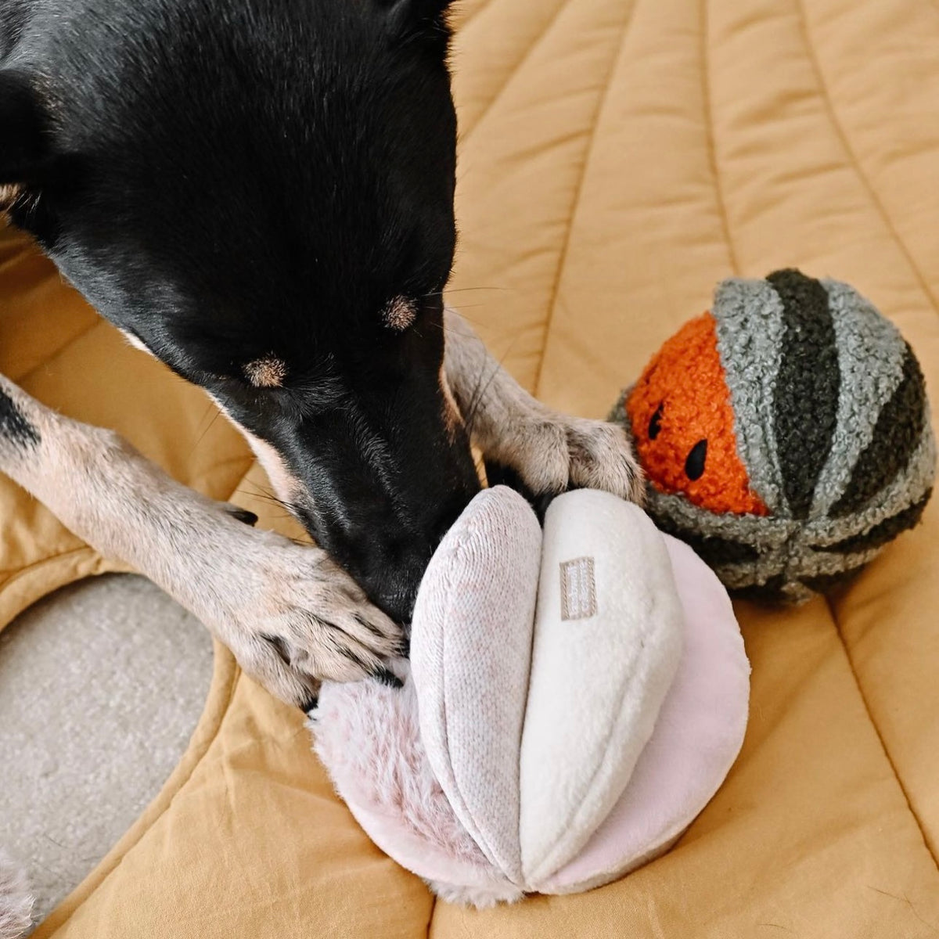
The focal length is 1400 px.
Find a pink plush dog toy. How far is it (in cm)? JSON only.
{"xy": [544, 704], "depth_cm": 51.8}
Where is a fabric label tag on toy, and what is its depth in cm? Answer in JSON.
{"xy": [577, 588], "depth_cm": 54.1}
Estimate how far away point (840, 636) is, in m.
0.626
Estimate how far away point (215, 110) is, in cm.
55.7
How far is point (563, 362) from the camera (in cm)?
77.8
